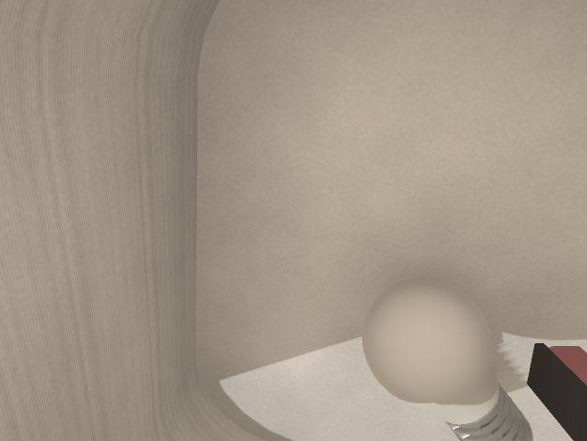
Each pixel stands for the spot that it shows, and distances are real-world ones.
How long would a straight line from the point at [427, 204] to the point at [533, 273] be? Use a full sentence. Measured in 3D, the distance from the point at [427, 204] to the point at [533, 273] is 0.031m.
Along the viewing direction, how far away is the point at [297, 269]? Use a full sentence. The camera sees the point at [297, 269] at a depth of 0.117m.
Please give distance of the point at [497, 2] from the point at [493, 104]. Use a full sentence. The straight-line distance between the point at [497, 2] and the point at [493, 104] is 0.020m.
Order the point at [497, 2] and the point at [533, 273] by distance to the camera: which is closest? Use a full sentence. The point at [497, 2] and the point at [533, 273] differ in depth, and the closer of them is the point at [497, 2].
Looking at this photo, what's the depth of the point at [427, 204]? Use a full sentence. The distance between the lens and the point at [427, 204] is 0.100m.
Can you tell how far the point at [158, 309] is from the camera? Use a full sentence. The distance from the camera to the point at [158, 309] is 0.107m.
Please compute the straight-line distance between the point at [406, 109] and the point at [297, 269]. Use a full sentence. The estimated distance from the point at [297, 269] to the point at [406, 109] is 0.053m.
